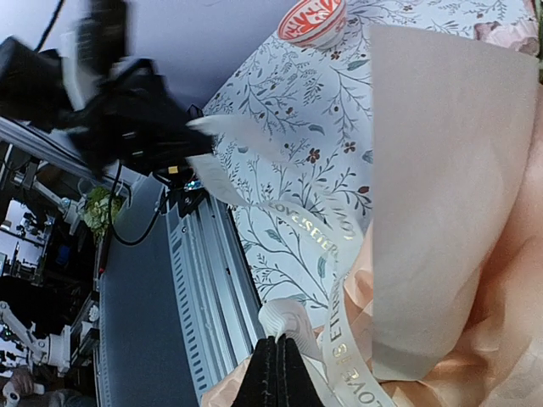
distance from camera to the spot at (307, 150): 33.0 centimetres
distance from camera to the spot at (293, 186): 32.5 centimetres
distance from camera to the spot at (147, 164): 21.6 centimetres
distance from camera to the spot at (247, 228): 35.1 centimetres
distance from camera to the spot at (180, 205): 47.2 centimetres
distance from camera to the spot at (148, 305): 45.1 centimetres
